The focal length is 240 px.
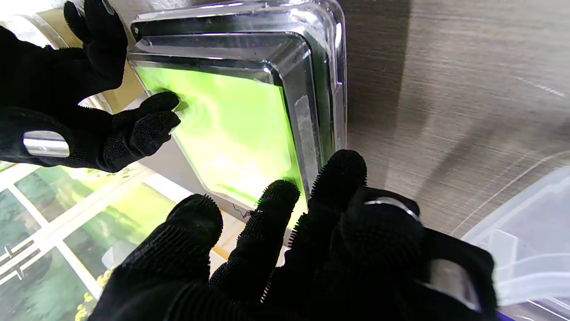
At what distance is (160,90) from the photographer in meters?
0.157

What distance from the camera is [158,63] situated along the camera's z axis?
0.140 meters

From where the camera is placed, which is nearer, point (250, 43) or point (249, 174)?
point (250, 43)

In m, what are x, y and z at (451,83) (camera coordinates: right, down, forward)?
(0.077, -0.038, 0.107)

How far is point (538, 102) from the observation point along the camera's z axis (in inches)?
3.71

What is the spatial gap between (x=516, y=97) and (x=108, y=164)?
8.25 inches

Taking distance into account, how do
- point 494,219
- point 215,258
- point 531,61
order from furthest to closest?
point 215,258
point 494,219
point 531,61

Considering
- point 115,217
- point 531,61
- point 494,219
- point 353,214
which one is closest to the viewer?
point 353,214

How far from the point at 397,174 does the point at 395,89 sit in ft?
0.194

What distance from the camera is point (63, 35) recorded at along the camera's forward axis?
213 millimetres

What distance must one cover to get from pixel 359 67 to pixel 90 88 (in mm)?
180

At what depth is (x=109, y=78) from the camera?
169mm

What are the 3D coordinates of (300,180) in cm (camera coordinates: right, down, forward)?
(1.1, 0.5, 12.4)

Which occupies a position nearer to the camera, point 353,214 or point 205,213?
point 353,214

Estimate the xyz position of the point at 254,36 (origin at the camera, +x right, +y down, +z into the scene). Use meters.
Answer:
(-0.011, -0.062, 0.112)

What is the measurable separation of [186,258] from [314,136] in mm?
81

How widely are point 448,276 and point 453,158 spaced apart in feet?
0.338

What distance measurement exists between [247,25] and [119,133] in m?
0.102

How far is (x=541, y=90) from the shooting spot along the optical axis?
0.091 metres

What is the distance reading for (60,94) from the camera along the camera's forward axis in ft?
0.523

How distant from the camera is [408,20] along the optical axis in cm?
10.1

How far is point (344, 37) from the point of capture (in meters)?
0.114

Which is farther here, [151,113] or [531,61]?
[151,113]
